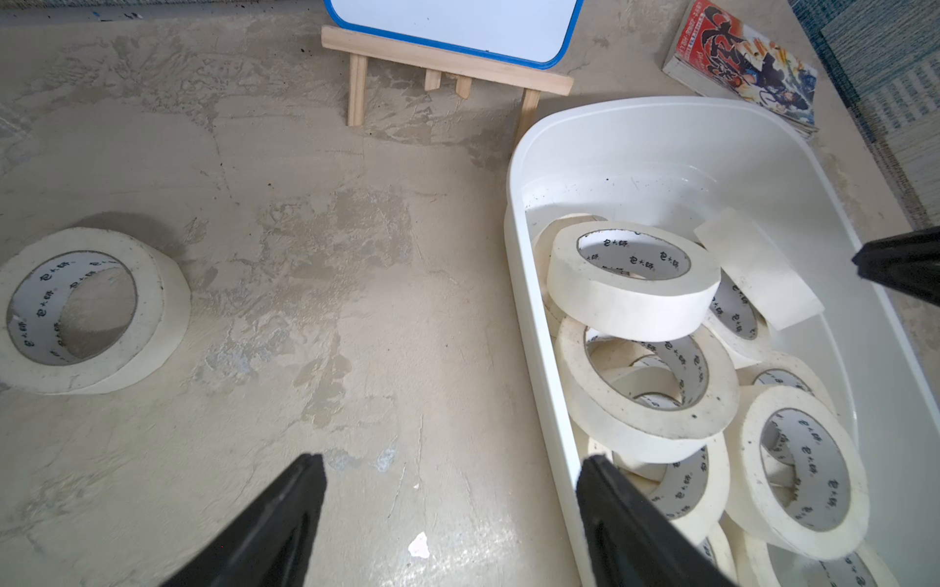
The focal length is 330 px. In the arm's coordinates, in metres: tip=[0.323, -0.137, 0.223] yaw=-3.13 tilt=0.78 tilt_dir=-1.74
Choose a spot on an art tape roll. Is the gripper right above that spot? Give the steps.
Art tape roll: at (647, 304)
Going straight down, the gripper lands at: (415, 419)
Gap right in the picture ≈ 0.139 m
Gap up in the picture ≈ 0.070 m
Picture right, in the arm's axes = (cos(yaw), sin(yaw)) = (cos(-3.13), sin(-3.13)) = (-1.000, -0.012)
Picture up, in the arm's axes = (-sin(yaw), cos(yaw)) = (0.012, -1.000)
Move = gap right * picture right + gap up * picture up = 0.139 * (-1.000, -0.012) + 0.070 * (0.012, -1.000) = (-0.138, -0.072) m
Goal = tip + move = (0.323, -0.137) + (-0.138, -0.072) = (0.185, -0.209) m
Distance to move = sqrt((-0.138)^2 + (-0.072)^2) = 0.156 m
Lined up (within 0.02 m)? 0.156 >= 0.02, so no
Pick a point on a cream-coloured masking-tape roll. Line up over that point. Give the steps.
Cream-coloured masking-tape roll: at (817, 527)
Going straight down, the gripper lands at: (415, 419)
Gap right in the picture ≈ 0.288 m
Gap up in the picture ≈ -0.068 m
Picture right, in the arm's axes = (cos(yaw), sin(yaw)) = (cos(-3.13), sin(-3.13)) = (-1.000, -0.012)
Picture up, in the arm's axes = (-sin(yaw), cos(yaw)) = (0.012, -1.000)
Move = gap right * picture right + gap up * picture up = 0.288 * (-1.000, -0.012) + (-0.068) * (0.012, -1.000) = (-0.289, 0.065) m
Goal = tip + move = (0.323, -0.137) + (-0.289, 0.065) = (0.034, -0.072) m
Distance to move = sqrt((-0.289)^2 + 0.065^2) = 0.296 m
Lined up already (within 0.02 m)? 0.296 >= 0.02, so no
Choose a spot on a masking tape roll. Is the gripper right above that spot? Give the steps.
Masking tape roll: at (749, 255)
Going straight down, the gripper lands at: (415, 419)
Gap right in the picture ≈ 0.322 m
Gap up in the picture ≈ 0.140 m
Picture right, in the arm's axes = (cos(yaw), sin(yaw)) = (cos(-3.13), sin(-3.13)) = (-1.000, -0.012)
Picture up, in the arm's axes = (-sin(yaw), cos(yaw)) = (0.012, -1.000)
Move = gap right * picture right + gap up * picture up = 0.322 * (-1.000, -0.012) + 0.140 * (0.012, -1.000) = (-0.320, -0.144) m
Goal = tip + move = (0.323, -0.137) + (-0.320, -0.144) = (0.003, -0.281) m
Distance to move = sqrt((-0.320)^2 + (-0.144)^2) = 0.351 m
Lined up (within 0.02 m)? 0.351 >= 0.02, so no
